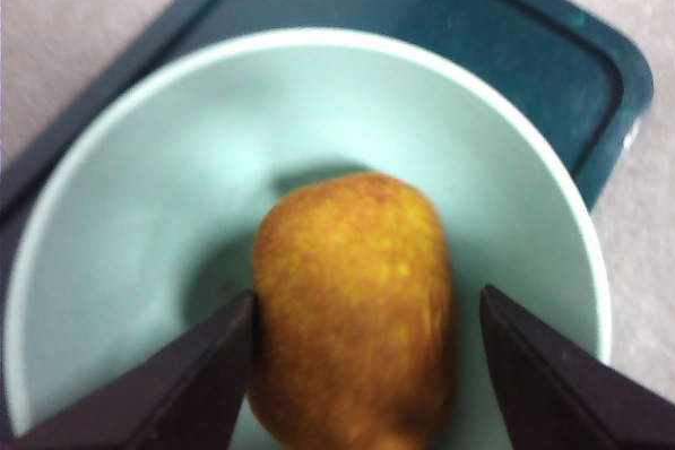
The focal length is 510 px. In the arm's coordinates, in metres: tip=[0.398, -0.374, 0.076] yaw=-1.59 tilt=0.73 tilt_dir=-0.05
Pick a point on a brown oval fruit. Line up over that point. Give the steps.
Brown oval fruit: pixel (355, 365)
Where the gripper would land: (374, 302)
Gap right in the image ≈ -0.004 m
Gap up in the image ≈ -0.015 m
Image right, in the arm's axes = (cos(yaw), sin(yaw)) = (cos(-1.59), sin(-1.59)) = (-0.019, -1.000)
Image up, in the arm's axes = (-sin(yaw), cos(yaw)) = (1.000, -0.019)
Move = gap right × image right + gap up × image up = -0.004 × (-0.019, -1.000) + (-0.015) × (1.000, -0.019) = (-0.015, 0.004) m
New position = tip + move = (0.398, -0.374) + (-0.015, 0.004) = (0.383, -0.370) m
Length of the move = √((-0.015)² + 0.004²) = 0.016 m
Lined up already (within 0.02 m)? 0.016 < 0.02, so yes
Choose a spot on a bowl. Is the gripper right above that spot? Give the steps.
Bowl: pixel (149, 211)
Where the gripper would land: (374, 302)
Gap right in the image ≈ -0.061 m
Gap up in the image ≈ 0.026 m
Image right, in the arm's axes = (cos(yaw), sin(yaw)) = (cos(-1.59), sin(-1.59)) = (-0.019, -1.000)
Image up, in the arm's axes = (-sin(yaw), cos(yaw)) = (1.000, -0.019)
Move = gap right × image right + gap up × image up = -0.061 × (-0.019, -1.000) + 0.026 × (1.000, -0.019) = (0.027, 0.061) m
New position = tip + move = (0.398, -0.374) + (0.027, 0.061) = (0.425, -0.313) m
Length of the move = √(0.027² + 0.061²) = 0.067 m
Lined up (within 0.02 m)? 0.067 ≥ 0.02, so no
